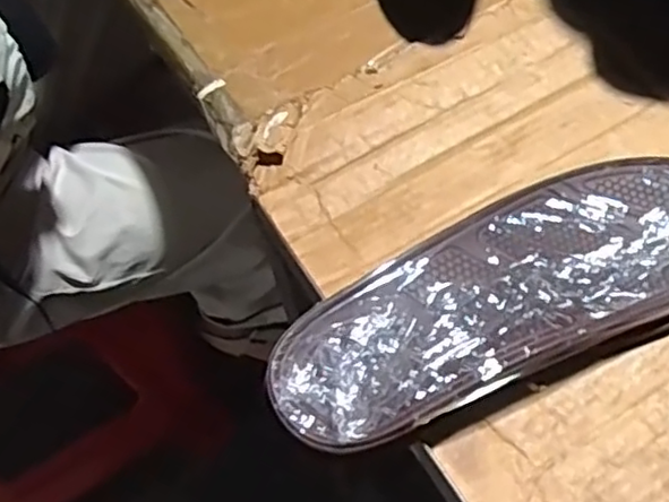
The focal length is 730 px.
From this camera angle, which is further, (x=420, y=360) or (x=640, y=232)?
(x=640, y=232)

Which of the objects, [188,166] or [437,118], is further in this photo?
[188,166]

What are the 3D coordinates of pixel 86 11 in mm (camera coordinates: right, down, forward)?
(-267, -258, 799)

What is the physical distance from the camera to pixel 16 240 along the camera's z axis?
0.658m

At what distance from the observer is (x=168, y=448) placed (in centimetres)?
106.9

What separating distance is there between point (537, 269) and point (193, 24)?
30.2 centimetres

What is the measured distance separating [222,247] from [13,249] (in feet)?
0.596

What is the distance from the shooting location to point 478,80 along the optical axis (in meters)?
0.462

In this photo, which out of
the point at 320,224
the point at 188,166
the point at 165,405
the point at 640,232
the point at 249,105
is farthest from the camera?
the point at 165,405

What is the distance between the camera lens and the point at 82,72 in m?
0.820

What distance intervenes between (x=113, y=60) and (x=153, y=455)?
558 mm

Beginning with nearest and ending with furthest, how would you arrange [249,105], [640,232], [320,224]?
[640,232]
[320,224]
[249,105]

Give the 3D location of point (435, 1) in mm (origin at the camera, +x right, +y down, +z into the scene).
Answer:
(68, -167, 486)

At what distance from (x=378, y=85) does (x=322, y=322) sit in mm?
175

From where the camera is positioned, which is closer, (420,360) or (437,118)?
(420,360)

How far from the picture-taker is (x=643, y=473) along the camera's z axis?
33.0 cm

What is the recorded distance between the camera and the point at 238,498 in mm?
1138

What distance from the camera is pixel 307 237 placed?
41.9 centimetres

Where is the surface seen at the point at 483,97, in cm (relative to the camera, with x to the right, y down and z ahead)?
(9.5, -9.7, 45.8)

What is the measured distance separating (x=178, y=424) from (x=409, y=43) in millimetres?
749

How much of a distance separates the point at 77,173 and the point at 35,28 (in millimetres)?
176

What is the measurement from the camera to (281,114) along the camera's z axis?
0.447 metres

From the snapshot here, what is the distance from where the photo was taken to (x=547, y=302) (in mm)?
353
